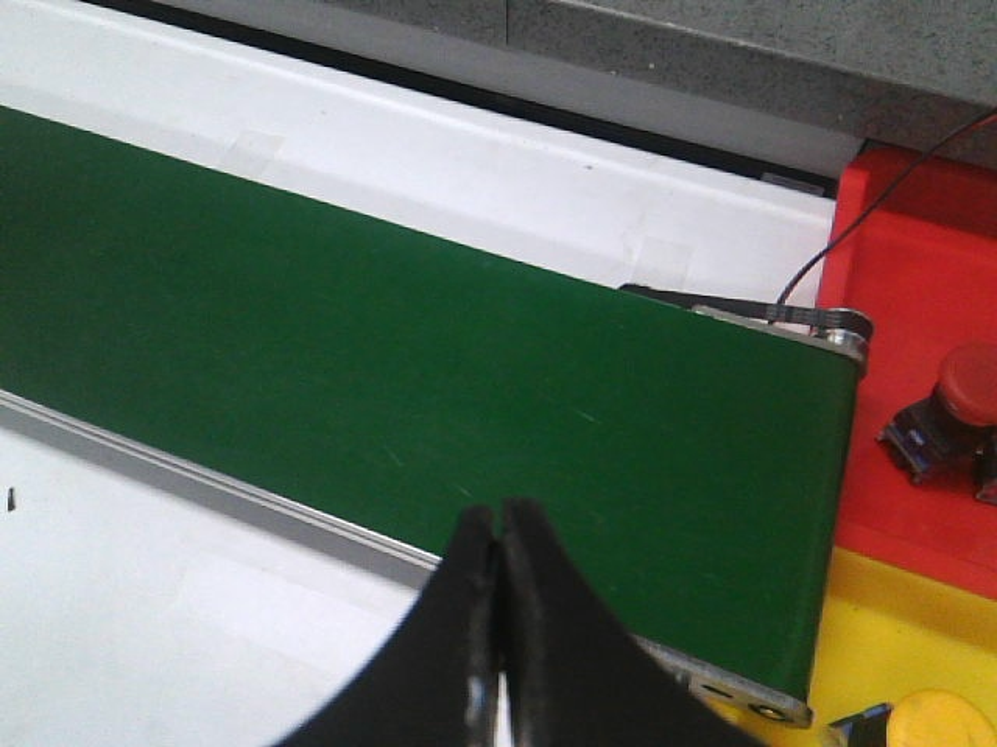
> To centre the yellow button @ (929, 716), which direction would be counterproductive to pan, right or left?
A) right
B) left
B
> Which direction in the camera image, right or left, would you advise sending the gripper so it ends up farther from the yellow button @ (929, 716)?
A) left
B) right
A
